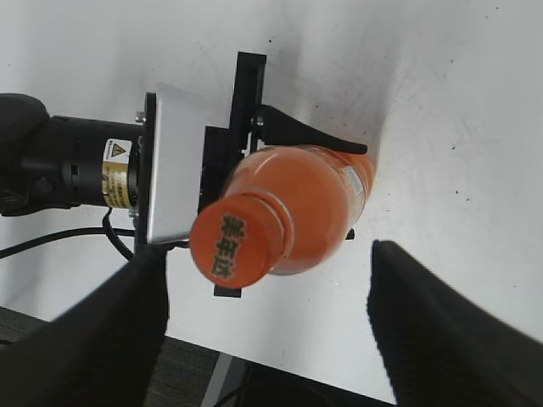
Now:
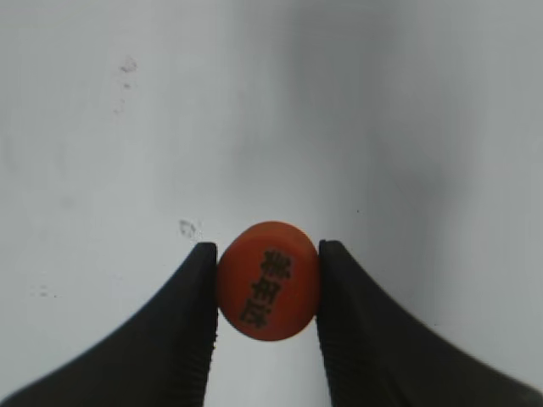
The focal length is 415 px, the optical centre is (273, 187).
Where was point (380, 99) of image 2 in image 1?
out of view
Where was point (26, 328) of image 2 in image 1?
[499, 304]
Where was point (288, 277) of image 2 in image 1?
moved
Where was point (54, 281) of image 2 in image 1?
[527, 280]
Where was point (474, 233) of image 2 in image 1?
out of view
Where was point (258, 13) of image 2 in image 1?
out of view
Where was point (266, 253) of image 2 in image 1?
moved
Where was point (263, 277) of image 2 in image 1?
moved
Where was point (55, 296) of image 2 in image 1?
[525, 288]
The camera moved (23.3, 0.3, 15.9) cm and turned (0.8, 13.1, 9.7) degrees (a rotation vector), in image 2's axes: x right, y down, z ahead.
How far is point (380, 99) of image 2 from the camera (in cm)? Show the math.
In image 1: out of view, so can't triangulate
Estimated depth ≈ 18.8 cm
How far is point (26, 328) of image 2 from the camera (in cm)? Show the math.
In image 1: (499, 304)
Lens distortion: small
Without the rotation = (499, 304) rotated by (-0.8, -13.1, -9.7) degrees = (404, 270)
Parallax in x = 404 − 26 = 378 px
Pixels from centre = 404 − 273 = 131 px
Depth = (focal length × move right − pixels from centre × move ahead) / parallax = (415 × 23.3 − 131 × 15.9) / 378 = (9669.5 − 2082.9) / 378 = 7586.6 / 378 = 20.1 cm
